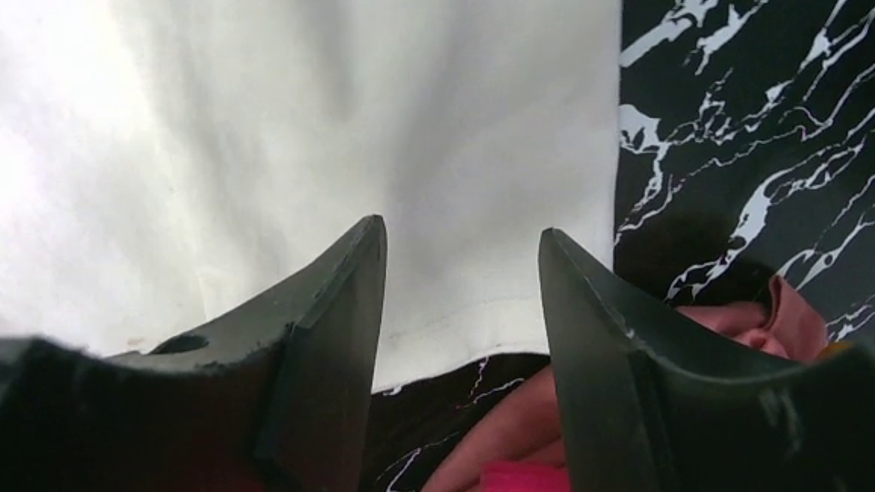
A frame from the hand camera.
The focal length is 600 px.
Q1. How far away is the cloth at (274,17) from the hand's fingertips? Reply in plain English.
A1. That's about 6.9 centimeters.

